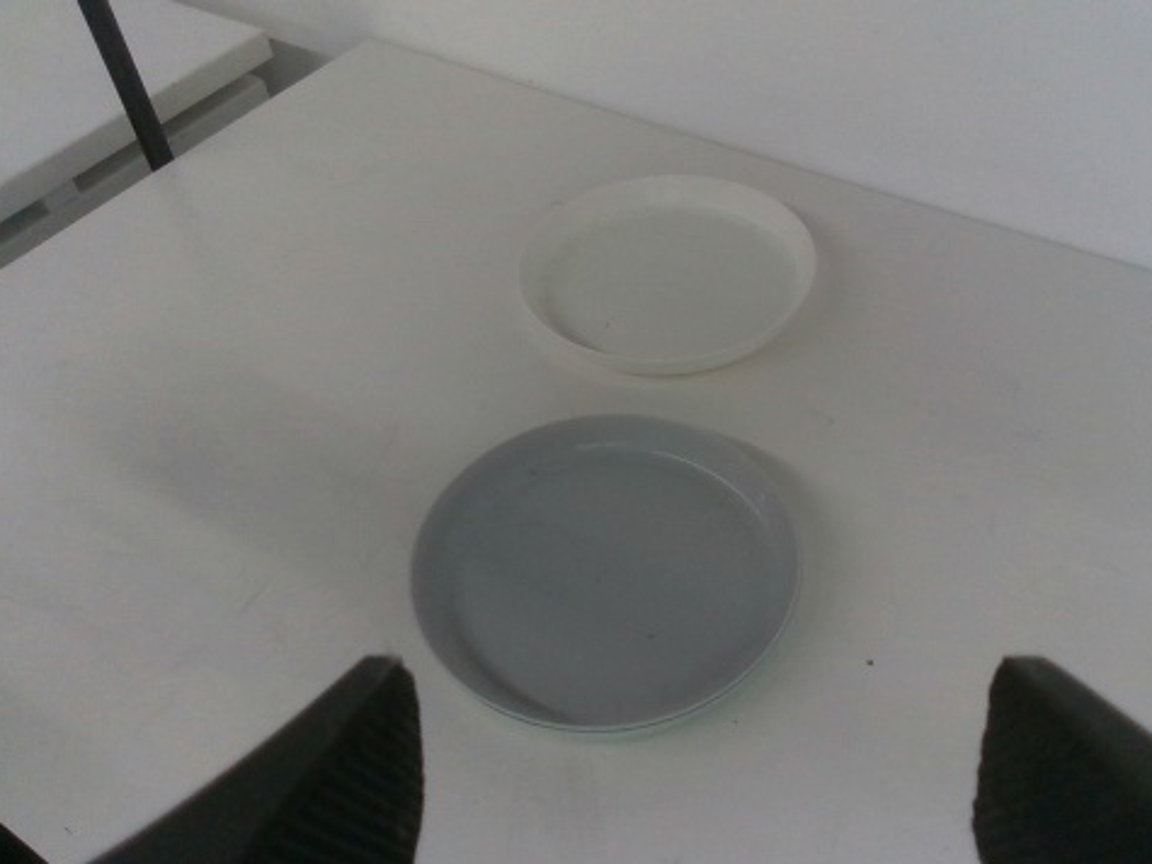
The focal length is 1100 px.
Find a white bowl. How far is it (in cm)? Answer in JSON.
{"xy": [670, 273], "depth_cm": 67.8}
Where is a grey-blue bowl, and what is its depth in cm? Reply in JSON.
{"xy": [602, 571], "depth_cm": 53.7}
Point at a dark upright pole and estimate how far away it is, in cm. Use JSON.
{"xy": [124, 76], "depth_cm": 75.8}
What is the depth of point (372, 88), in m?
0.864
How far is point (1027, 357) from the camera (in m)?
0.616
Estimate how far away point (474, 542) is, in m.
0.552
